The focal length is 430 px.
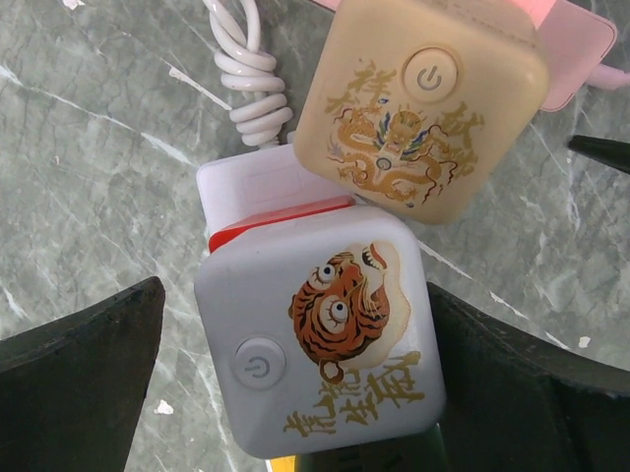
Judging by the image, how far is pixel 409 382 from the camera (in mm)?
104

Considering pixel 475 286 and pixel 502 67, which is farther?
pixel 475 286

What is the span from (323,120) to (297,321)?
0.057 m

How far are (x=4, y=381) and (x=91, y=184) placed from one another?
0.210 metres

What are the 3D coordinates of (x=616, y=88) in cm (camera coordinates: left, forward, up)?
(-16.2, 22.9, 8.0)

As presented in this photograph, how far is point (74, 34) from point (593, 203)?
0.311 meters

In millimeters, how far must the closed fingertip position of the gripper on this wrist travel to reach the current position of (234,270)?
48

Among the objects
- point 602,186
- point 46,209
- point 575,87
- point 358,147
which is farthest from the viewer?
point 46,209

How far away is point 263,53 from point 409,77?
0.151m

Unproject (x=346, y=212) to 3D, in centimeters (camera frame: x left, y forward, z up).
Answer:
(-0.9, 12.3, 0.7)

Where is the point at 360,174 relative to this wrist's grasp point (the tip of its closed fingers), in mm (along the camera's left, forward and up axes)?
(-22, -20, 37)

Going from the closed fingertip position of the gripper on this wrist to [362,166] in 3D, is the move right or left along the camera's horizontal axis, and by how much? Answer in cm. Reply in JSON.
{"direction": "right", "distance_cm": 2.3}

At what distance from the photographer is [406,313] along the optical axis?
102 millimetres

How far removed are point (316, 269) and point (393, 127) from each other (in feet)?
0.150

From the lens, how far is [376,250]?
10.1 cm

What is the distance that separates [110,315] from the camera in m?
0.106

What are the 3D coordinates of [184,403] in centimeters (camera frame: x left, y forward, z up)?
(8.3, 26.8, -10.7)

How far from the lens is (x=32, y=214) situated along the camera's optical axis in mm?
259

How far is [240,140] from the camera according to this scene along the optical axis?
24.5 cm

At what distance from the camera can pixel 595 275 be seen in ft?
0.796

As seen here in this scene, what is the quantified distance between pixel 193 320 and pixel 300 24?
18.4cm

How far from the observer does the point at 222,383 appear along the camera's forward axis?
4.22 inches

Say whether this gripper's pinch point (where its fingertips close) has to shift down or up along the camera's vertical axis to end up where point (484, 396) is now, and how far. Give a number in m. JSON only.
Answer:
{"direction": "down", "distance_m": 0.017}

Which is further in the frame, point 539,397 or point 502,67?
point 502,67

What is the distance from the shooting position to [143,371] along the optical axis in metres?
0.128

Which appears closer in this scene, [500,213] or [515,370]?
[515,370]

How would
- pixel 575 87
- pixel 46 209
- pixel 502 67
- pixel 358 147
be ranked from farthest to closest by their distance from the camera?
pixel 46 209 → pixel 575 87 → pixel 358 147 → pixel 502 67
